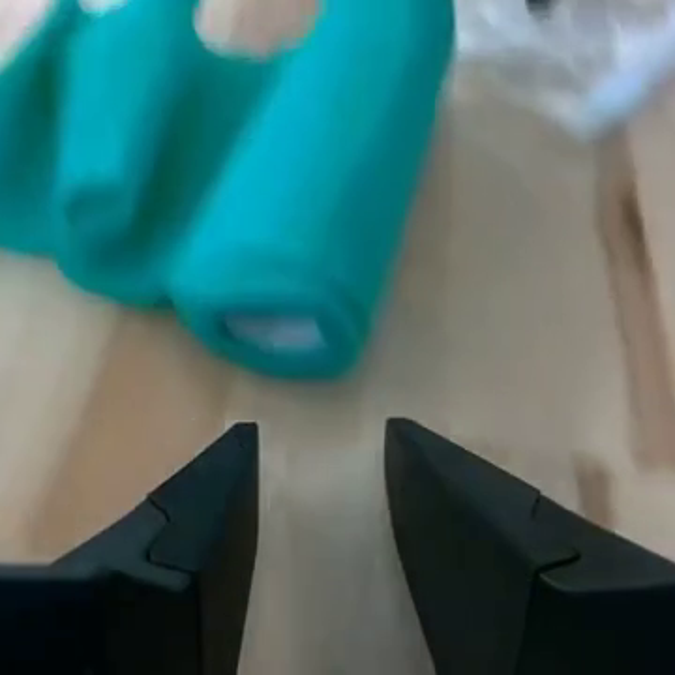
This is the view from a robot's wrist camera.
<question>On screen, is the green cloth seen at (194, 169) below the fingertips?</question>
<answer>No.</answer>
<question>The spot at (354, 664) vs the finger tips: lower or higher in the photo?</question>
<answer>In the photo, the spot at (354, 664) appears lower than the finger tips.</answer>
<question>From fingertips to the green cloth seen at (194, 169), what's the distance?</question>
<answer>Looks like 3.1 in.</answer>
